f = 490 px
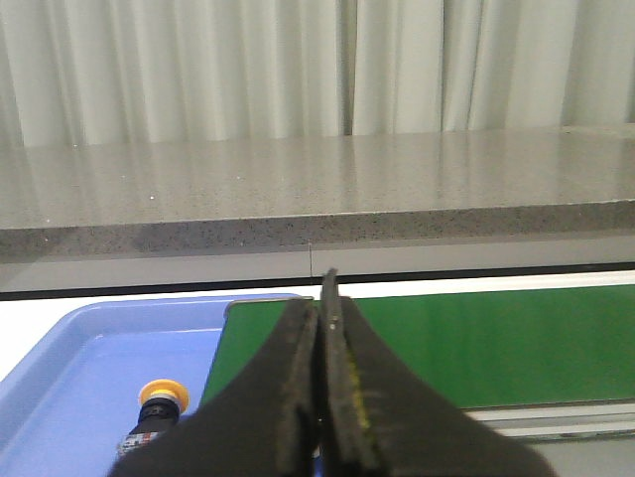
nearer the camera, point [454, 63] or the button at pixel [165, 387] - the button at pixel [165, 387]
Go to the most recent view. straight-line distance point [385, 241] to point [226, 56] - 25in
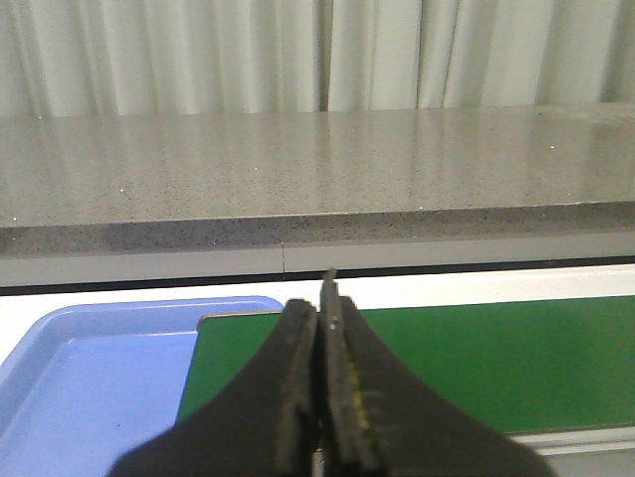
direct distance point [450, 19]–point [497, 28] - 4in
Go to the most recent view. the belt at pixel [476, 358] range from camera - 15in
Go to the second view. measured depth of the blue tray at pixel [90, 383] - 18in
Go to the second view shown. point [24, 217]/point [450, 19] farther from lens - point [450, 19]
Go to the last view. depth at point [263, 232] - 23in
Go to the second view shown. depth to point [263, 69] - 40in
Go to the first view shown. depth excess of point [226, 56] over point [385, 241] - 17in
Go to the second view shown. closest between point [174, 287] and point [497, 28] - point [174, 287]
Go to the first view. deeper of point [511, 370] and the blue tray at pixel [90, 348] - the blue tray at pixel [90, 348]
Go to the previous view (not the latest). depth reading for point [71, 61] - 40in
